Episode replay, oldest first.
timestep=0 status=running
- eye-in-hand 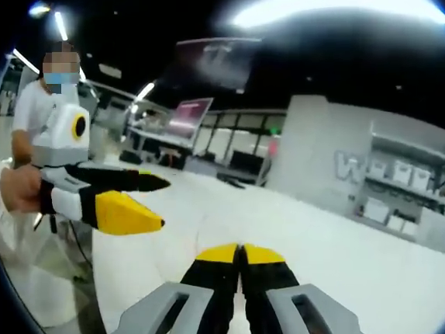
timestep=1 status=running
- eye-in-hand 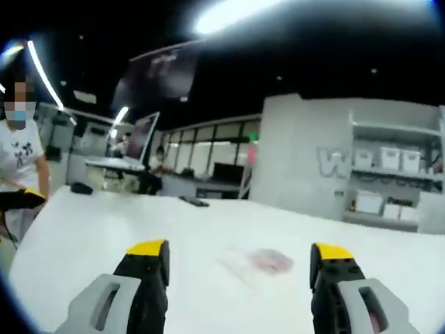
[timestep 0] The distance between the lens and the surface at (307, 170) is two hundred sixty-six centimetres.
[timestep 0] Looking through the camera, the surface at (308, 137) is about two hundred seventy-three centimetres away.
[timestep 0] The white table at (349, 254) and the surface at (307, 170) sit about two hundred sixty-nine centimetres from each other.
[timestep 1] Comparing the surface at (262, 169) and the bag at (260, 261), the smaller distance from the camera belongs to the bag at (260, 261).
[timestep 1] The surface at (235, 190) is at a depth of two hundred ninety-four centimetres.
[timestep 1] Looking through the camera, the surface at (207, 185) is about two hundred forty-nine centimetres away.
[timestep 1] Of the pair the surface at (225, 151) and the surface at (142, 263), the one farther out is the surface at (225, 151).
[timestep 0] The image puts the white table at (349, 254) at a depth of twenty-seven centimetres.
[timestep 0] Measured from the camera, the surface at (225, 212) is thirty-nine centimetres away.
